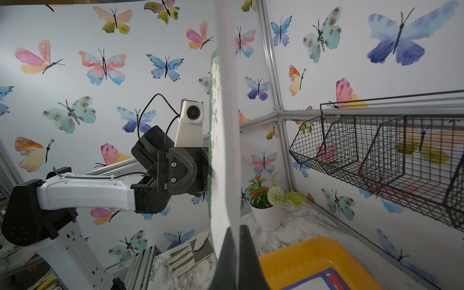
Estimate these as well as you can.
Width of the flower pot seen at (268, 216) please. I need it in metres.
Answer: About 0.101 metres.
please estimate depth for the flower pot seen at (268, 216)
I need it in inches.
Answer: The camera is 24.0 inches from the flower pot seen at (268, 216).
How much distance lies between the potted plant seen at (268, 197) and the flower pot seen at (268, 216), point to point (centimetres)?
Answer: About 7.3 centimetres.
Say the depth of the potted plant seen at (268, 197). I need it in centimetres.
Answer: Maybe 59.6 centimetres.
